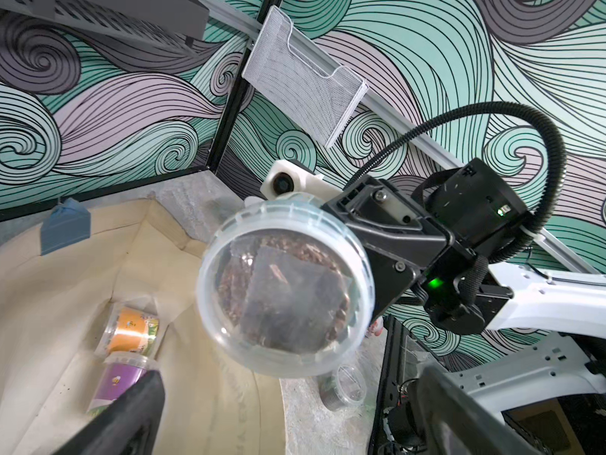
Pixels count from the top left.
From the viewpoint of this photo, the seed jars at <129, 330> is 33.8 cm away.
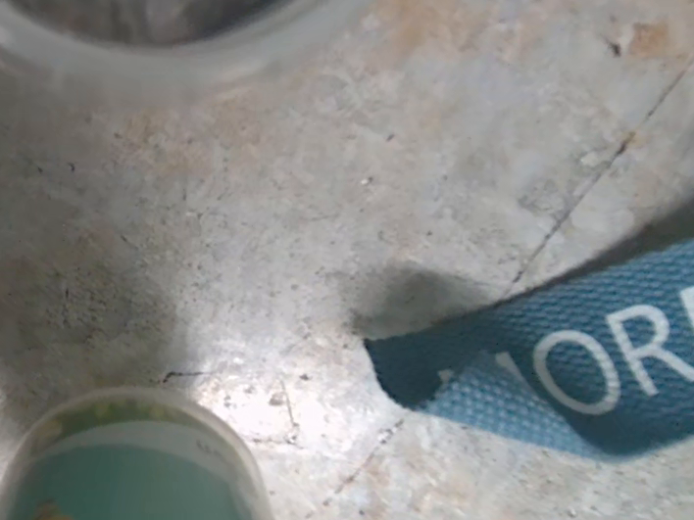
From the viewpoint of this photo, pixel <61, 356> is 13.4 cm away.
